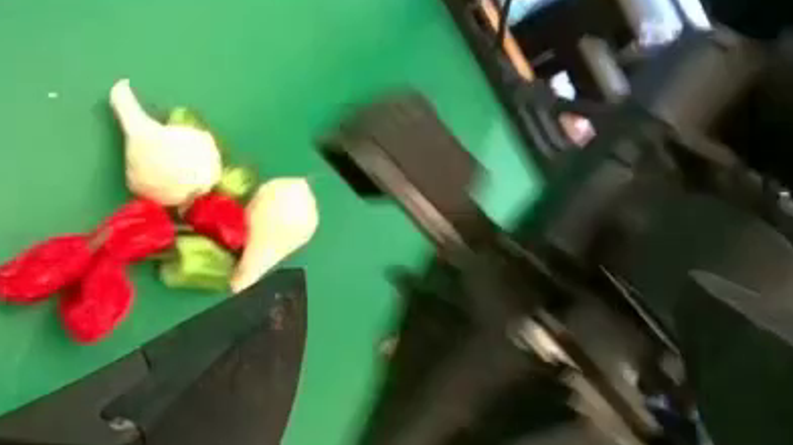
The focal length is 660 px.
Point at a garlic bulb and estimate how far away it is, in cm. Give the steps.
Position in the image: (172, 154)
Endpoints: (130, 187), (169, 126)
Apparent size = sqrt((169 - 130)^2 + (187 - 126)^2) = 72 px
True size: about 3.5 cm
Distance = focal length * true size / apparent size = 660 * 3.5 / 72 = 32.1 cm
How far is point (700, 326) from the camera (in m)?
0.094
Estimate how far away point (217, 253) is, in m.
0.334
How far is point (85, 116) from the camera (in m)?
0.320
